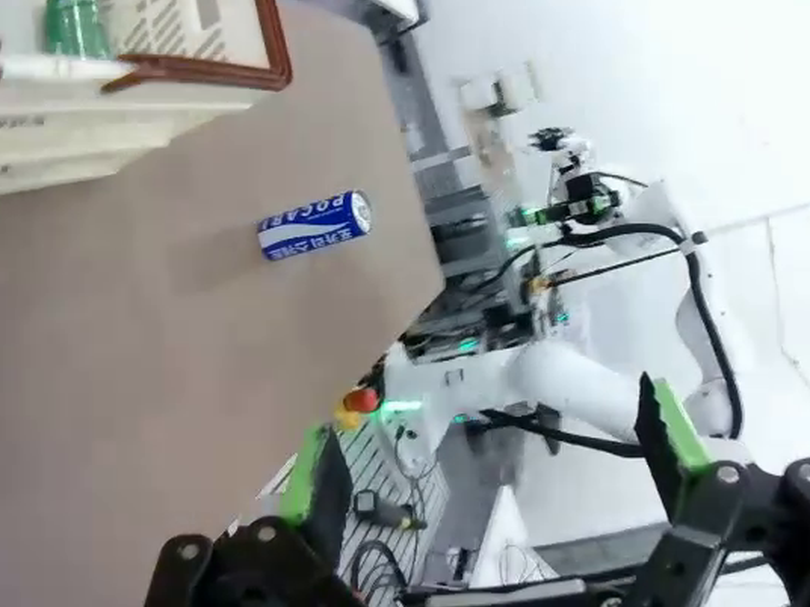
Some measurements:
Query: In a mirror-image copy of this picture, where would the green can at pixel <73, 21> be relative to the blue can at pixel <331, 221>: left or right?
Result: Right.
Query: Suppose the image is rotated so its left edge becomes the top edge. Would the blue can at pixel <331, 221> be above or below the green can at pixel <73, 21>?
Result: Below.
Query: Does a band rising from the image's bottom edge touch the blue can at pixel <331, 221> before it touches the green can at pixel <73, 21>?
Result: Yes.
Query: Does `assert z(the green can at pixel <73, 21>) <= z(the blue can at pixel <331, 221>)` pass, with z the distance along the camera's optical axis?
Result: Yes.
